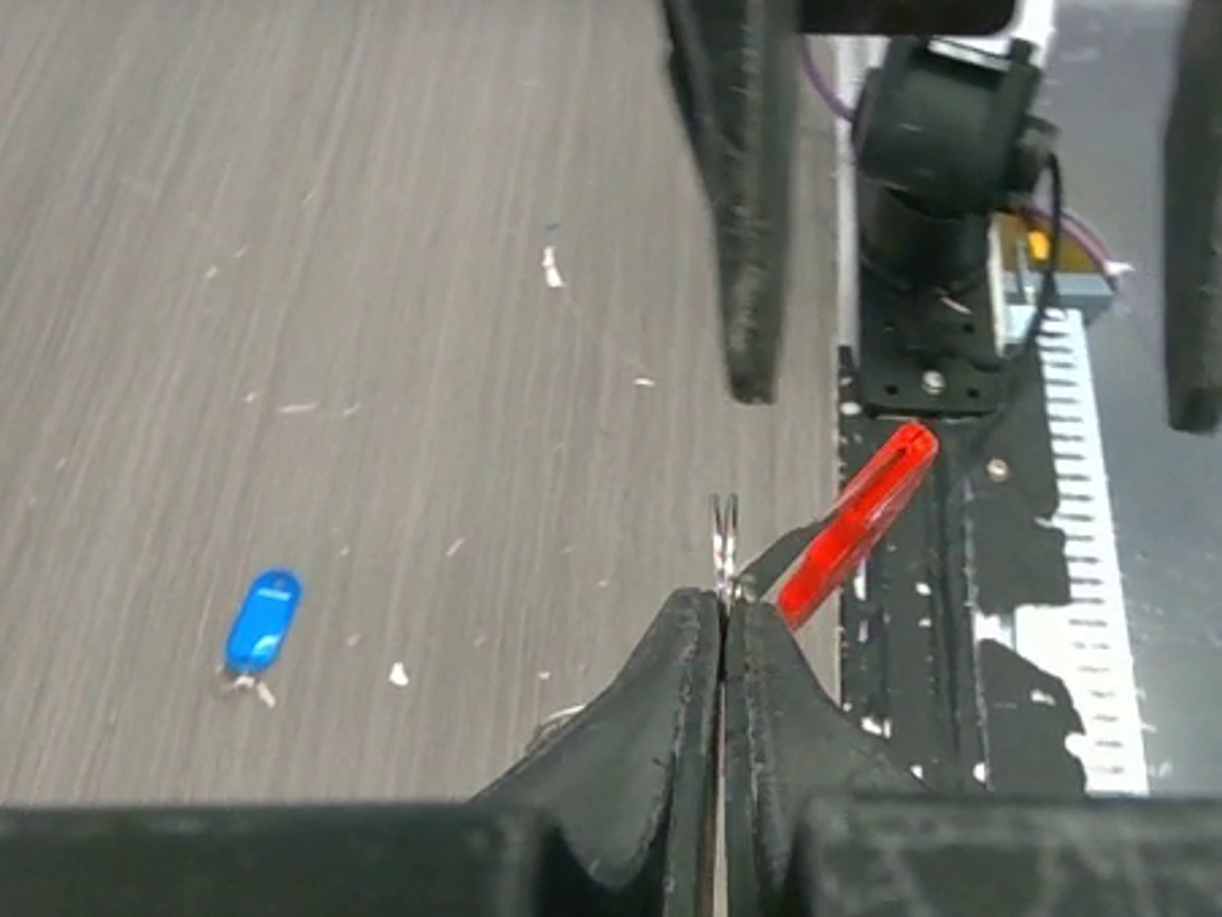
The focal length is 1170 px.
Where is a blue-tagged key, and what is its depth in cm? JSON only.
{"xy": [269, 607], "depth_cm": 51.7}
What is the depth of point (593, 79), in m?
0.70
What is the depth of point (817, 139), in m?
0.67
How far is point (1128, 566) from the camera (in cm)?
53.8
